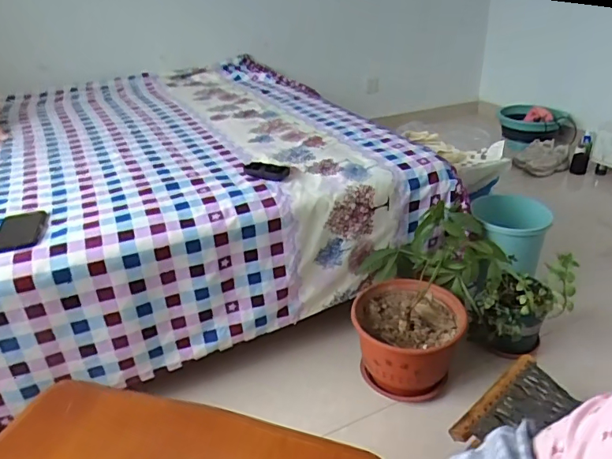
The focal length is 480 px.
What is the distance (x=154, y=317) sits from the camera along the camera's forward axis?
1.01 metres

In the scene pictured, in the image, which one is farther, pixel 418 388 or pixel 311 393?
pixel 311 393

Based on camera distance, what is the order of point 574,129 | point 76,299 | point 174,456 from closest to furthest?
point 174,456 < point 76,299 < point 574,129

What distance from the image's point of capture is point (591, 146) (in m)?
2.29

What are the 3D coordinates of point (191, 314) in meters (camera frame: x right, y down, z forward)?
(-0.246, 0.182, 1.042)

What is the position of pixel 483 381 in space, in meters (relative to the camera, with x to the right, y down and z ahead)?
(0.433, 0.369, 1.139)

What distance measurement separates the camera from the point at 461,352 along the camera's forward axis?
1.17 metres

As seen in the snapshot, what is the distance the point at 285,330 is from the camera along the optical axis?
3.859ft

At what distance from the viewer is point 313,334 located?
1203 millimetres

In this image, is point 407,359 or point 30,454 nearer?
point 30,454

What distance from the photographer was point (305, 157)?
1.23 meters

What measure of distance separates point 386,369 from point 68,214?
757 millimetres

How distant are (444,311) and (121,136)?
3.487 feet

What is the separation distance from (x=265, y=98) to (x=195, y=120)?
10.78 inches

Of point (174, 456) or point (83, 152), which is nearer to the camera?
point (174, 456)

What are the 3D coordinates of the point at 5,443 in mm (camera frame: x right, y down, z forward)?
(-329, 236, 544)

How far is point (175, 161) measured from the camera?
4.210ft

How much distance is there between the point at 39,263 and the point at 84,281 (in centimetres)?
8.0

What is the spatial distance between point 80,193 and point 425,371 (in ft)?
2.87

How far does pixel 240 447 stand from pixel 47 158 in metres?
1.11

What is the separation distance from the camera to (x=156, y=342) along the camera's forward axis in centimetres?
104.3

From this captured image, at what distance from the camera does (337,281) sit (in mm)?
1173

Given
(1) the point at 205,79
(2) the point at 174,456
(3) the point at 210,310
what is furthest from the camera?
(1) the point at 205,79
